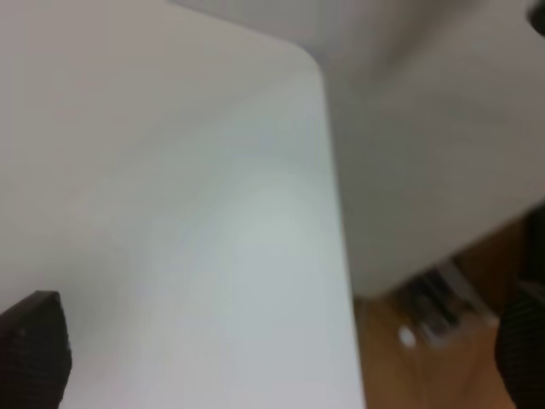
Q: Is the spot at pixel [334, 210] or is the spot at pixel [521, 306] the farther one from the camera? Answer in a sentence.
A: The spot at pixel [334, 210] sits farther back.
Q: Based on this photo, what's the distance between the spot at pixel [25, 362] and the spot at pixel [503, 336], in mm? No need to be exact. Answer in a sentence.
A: The distance is about 103 mm.
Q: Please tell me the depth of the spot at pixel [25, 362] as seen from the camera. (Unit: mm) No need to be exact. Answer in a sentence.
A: The spot at pixel [25, 362] sits about 98 mm away.
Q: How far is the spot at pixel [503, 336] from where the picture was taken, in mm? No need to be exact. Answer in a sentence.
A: It's 121 mm away.
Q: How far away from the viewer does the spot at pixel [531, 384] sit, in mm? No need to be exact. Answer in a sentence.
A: The camera is 110 mm from the spot at pixel [531, 384].
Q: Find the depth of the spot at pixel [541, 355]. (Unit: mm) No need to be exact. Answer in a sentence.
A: I'd estimate 106 mm.
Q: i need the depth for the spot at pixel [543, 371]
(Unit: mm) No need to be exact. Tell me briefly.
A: About 107 mm from the camera.
